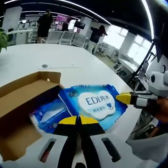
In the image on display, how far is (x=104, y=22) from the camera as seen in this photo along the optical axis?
441.8cm

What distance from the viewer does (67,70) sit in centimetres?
47.4

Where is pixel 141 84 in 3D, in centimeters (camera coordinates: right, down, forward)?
(64.3, 1.1, 63.3)

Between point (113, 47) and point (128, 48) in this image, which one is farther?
point (113, 47)

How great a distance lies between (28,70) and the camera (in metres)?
0.336

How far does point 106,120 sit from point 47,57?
0.586 meters

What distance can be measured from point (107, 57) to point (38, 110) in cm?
522.3

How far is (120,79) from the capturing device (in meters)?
0.716

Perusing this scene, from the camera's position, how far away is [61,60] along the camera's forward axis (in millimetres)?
542

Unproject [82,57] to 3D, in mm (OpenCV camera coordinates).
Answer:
(-11, -280, 752)

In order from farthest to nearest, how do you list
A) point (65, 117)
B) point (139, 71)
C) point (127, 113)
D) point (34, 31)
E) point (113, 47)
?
point (113, 47), point (34, 31), point (139, 71), point (127, 113), point (65, 117)

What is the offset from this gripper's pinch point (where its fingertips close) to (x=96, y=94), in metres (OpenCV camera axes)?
(0.042, -0.023, 0.055)

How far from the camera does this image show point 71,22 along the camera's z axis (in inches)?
166.67

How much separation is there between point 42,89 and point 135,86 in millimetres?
2286

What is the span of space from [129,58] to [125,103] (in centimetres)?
476.1

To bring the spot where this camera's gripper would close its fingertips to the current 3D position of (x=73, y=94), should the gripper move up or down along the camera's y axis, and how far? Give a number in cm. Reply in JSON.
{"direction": "up", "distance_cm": 2.8}

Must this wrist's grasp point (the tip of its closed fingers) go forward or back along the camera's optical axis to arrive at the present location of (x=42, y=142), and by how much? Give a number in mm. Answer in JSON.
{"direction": "back", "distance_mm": 82}

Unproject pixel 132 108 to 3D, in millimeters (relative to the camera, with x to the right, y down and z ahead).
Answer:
(341, 172, 420)

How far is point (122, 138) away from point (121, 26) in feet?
20.157

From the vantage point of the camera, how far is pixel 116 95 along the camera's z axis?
0.207 metres

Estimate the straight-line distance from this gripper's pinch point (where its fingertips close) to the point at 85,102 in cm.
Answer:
3.0

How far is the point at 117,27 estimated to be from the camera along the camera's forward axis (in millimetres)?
3920

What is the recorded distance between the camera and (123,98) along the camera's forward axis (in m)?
0.182

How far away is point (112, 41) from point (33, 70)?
572.2 cm

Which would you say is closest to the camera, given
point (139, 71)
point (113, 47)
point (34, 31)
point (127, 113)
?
point (127, 113)

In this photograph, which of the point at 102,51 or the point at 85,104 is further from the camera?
the point at 102,51

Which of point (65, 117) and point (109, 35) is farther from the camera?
point (109, 35)
